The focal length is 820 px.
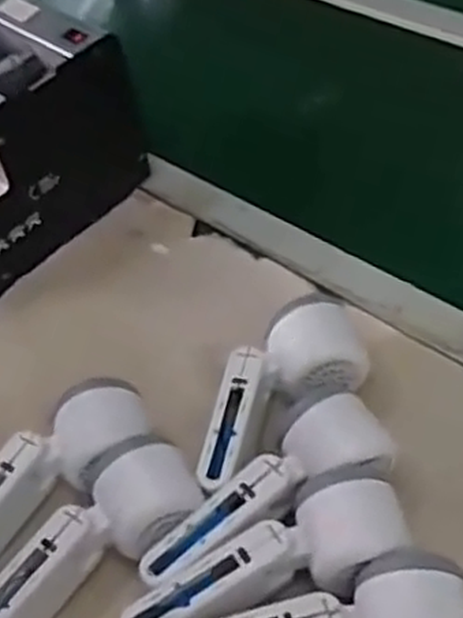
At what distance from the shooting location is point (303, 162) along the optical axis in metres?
0.905

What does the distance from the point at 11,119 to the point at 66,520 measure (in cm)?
28.2

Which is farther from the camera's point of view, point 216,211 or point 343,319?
point 216,211

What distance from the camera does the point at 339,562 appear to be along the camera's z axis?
448 millimetres

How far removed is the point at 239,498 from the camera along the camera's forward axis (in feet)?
1.544

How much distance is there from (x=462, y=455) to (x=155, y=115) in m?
0.560

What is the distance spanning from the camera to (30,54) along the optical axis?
630 millimetres

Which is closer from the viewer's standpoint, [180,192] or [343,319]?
[343,319]

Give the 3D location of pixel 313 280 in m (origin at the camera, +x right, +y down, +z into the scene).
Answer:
(0.061, -0.020, 0.618)

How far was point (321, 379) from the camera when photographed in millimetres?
532

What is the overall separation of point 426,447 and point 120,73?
0.350 m

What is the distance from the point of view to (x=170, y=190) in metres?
0.701

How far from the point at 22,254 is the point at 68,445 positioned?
0.192 m

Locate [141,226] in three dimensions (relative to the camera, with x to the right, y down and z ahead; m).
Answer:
(-0.075, -0.068, 0.684)

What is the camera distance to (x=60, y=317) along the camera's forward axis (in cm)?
63.0

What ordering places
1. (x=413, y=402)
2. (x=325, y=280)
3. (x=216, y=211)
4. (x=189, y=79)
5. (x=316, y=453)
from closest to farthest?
1. (x=316, y=453)
2. (x=413, y=402)
3. (x=325, y=280)
4. (x=216, y=211)
5. (x=189, y=79)

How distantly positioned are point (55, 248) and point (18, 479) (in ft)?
0.748

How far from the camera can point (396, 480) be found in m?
0.509

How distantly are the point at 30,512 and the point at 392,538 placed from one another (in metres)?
0.223

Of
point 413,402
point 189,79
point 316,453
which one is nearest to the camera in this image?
point 316,453

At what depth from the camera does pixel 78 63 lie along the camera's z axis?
594 mm

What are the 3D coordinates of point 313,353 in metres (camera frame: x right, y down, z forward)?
(0.053, 0.029, 0.539)
